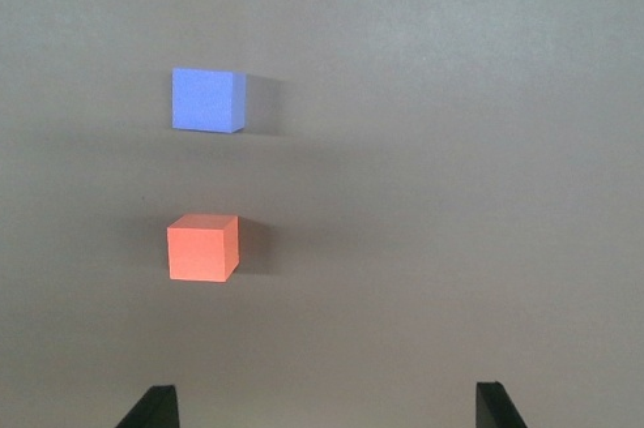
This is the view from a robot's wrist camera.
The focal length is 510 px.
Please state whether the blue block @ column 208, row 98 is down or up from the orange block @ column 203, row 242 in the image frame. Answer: Up.
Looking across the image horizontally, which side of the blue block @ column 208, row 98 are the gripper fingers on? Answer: Right.
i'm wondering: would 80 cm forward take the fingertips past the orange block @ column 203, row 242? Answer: Yes.
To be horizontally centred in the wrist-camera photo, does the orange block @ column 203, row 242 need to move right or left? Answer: Right.
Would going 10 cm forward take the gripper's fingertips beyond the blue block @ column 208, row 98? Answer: No.
